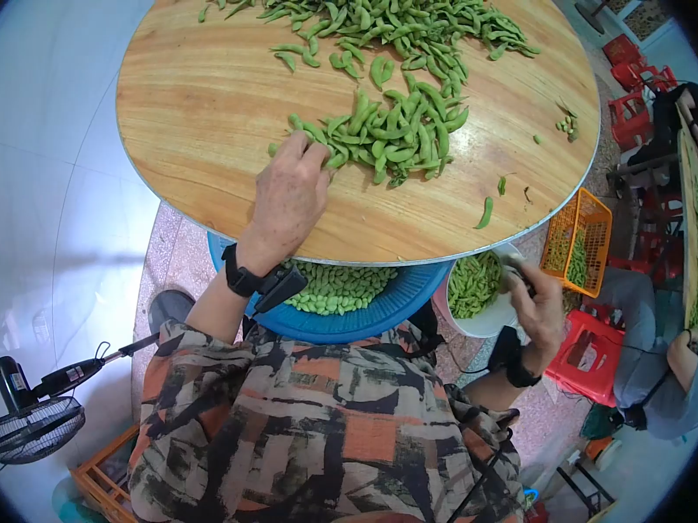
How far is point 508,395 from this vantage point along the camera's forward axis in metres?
0.310

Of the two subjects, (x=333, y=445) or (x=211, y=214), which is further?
(x=211, y=214)

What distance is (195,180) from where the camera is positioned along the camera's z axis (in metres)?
0.332

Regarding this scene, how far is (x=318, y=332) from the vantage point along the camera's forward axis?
1.263 ft

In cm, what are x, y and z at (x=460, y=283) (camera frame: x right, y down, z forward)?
(38.3, 7.6, 86.4)

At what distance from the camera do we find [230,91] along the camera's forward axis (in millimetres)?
324

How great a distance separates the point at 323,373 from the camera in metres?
0.295

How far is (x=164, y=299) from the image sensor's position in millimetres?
1119

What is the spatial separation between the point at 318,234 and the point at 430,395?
9.78 inches

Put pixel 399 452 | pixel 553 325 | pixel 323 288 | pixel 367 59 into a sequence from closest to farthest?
pixel 399 452
pixel 553 325
pixel 367 59
pixel 323 288

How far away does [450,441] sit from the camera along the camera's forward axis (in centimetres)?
22.6

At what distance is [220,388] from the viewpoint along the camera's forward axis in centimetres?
27.5

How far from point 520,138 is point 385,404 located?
0.415 meters

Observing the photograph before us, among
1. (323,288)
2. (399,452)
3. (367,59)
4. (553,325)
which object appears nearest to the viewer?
(399,452)

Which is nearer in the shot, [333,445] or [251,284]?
[333,445]

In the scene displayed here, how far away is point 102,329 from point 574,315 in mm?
2504

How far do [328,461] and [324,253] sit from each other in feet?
0.791

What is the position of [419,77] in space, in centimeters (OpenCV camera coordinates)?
(10.7, -26.8, 31.4)

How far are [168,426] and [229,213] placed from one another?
0.909ft

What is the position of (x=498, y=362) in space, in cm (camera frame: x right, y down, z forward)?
(22.8, 15.5, 34.1)

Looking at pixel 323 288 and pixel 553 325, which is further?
pixel 323 288

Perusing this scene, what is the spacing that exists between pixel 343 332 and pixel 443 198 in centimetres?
23.0

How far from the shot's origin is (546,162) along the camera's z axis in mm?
320
